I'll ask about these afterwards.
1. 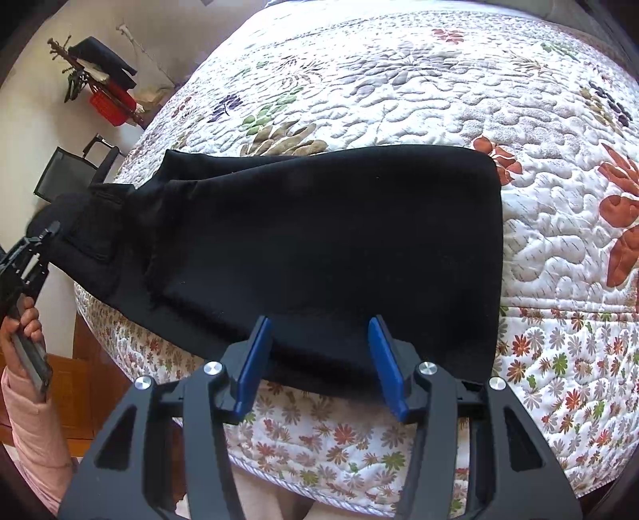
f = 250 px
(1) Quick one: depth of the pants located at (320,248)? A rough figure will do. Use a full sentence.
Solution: The image puts the pants located at (320,248) at a depth of 6 in.
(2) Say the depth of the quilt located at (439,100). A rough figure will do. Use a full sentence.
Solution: The image puts the quilt located at (439,100) at a depth of 7 in.
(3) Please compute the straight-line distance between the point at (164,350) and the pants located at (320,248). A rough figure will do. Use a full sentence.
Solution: A string stretched from the point at (164,350) to the pants located at (320,248) would measure 7 in.
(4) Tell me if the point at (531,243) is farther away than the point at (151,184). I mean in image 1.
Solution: no
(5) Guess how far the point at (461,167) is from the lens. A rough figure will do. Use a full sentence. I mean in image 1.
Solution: The range from the camera to the point at (461,167) is 5 in.
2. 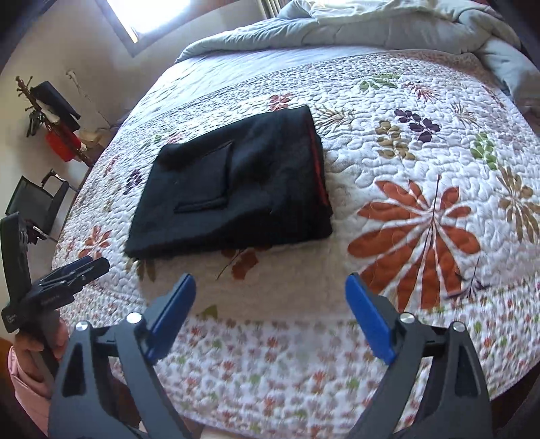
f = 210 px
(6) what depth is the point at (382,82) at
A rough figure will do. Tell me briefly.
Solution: The scene depth at the point at (382,82) is 13 in.
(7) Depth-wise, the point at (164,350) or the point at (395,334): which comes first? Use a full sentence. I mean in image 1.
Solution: Between the point at (395,334) and the point at (164,350), the nearer to the camera turns out to be the point at (395,334).
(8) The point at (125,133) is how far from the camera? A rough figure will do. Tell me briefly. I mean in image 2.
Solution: The point at (125,133) is at a depth of 27 in.
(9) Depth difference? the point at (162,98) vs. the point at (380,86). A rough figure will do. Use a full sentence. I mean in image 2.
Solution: From the viewpoint, the point at (162,98) is farther than the point at (380,86) by approximately 17 in.
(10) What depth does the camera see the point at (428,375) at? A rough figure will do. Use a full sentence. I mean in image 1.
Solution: Seen from the camera, the point at (428,375) lies at a depth of 3 in.
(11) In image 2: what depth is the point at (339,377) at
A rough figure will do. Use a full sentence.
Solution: The range from the camera to the point at (339,377) is 6 in.
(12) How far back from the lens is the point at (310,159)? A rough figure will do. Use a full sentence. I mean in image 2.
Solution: As far as I can tell, the point at (310,159) is 7 in from the camera.
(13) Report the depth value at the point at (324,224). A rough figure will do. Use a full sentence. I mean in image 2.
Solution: The distance from the camera to the point at (324,224) is 8 in.
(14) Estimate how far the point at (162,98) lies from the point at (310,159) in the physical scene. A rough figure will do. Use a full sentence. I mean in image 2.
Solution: Between the point at (310,159) and the point at (162,98), the distance is 38 in.
